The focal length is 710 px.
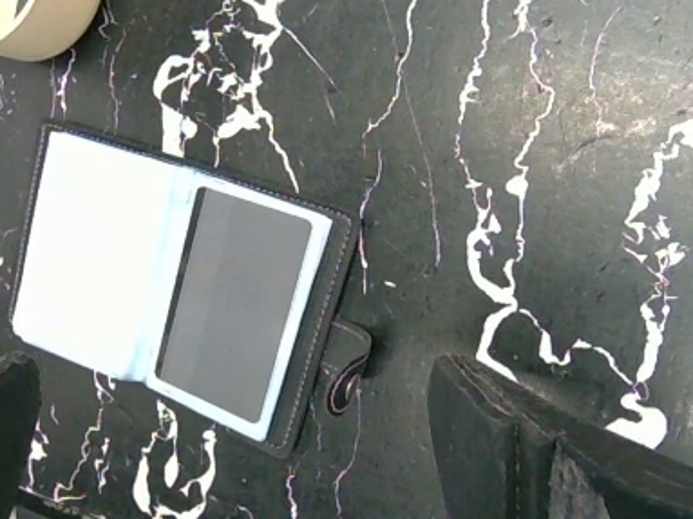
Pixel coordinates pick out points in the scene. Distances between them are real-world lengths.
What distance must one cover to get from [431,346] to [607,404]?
6.2cm

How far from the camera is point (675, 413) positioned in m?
0.244

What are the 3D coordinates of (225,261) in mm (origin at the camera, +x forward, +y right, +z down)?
(285, -49, 1)

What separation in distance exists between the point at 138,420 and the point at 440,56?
0.200 meters

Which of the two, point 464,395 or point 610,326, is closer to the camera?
point 464,395

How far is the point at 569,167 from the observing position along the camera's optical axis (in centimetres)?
25.0

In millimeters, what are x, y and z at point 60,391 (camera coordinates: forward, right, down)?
(327, -137, 63)

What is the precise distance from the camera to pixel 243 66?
0.943ft

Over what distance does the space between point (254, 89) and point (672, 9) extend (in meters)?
0.148

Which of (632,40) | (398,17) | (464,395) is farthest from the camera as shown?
(398,17)

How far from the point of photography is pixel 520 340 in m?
0.258

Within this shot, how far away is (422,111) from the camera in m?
0.265

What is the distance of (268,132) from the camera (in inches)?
11.23

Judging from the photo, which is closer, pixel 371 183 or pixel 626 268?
pixel 626 268

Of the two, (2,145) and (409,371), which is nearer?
(409,371)

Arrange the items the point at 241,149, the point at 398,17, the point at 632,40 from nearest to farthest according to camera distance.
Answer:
the point at 632,40 < the point at 398,17 < the point at 241,149

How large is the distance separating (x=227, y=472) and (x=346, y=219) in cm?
12.1

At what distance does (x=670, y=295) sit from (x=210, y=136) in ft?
0.592

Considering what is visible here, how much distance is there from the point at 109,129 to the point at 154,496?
167 millimetres

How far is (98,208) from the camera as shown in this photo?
30.1 centimetres

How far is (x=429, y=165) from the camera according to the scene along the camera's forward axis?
265 millimetres

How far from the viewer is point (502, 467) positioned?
10.8cm

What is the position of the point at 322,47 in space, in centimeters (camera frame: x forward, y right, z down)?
(27.6, -0.9, -8.1)
